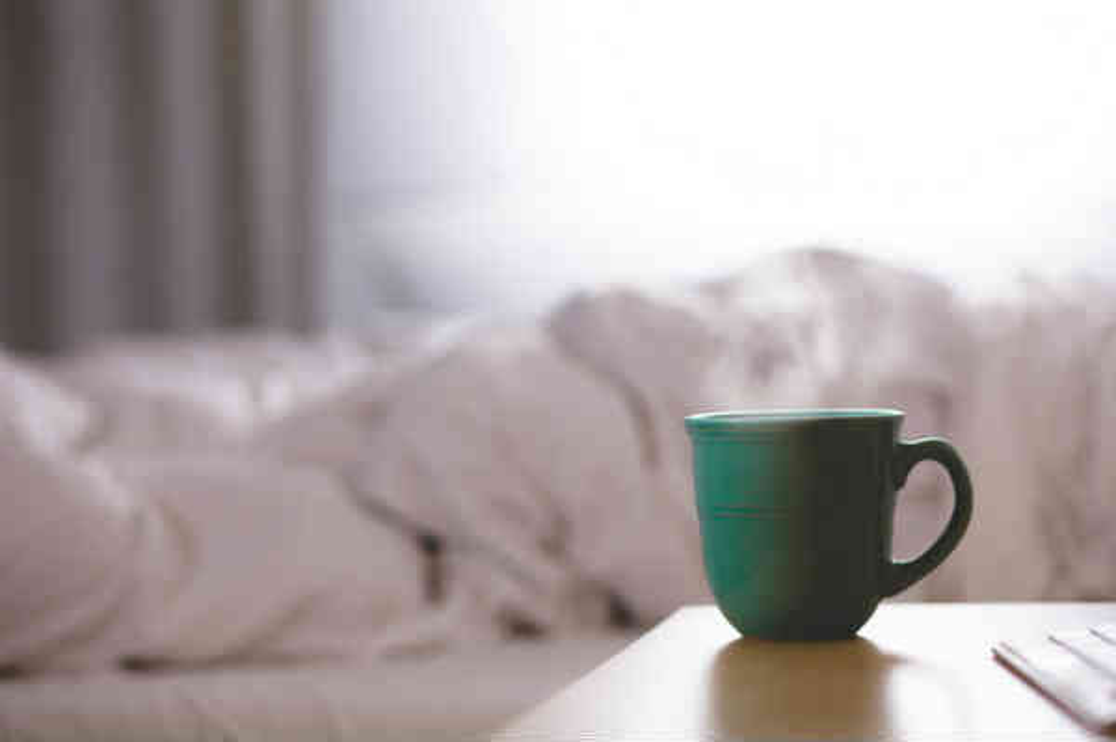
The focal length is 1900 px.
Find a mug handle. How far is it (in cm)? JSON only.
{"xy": [955, 523], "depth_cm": 84.8}
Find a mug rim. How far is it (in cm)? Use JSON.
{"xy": [783, 417], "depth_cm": 82.4}
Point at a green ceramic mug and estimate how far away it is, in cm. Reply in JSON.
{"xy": [810, 514], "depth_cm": 81.0}
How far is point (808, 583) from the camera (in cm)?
81.1
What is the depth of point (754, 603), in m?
0.821
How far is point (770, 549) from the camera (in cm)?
81.7
